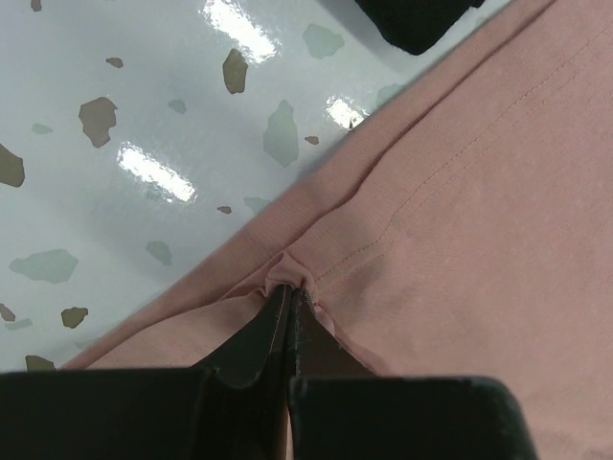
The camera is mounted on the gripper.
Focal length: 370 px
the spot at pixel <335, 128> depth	5.3 inches
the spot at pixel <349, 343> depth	6.4 inches
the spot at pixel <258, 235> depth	5.7 inches
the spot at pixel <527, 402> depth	7.3 inches
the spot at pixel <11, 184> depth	5.2 inches
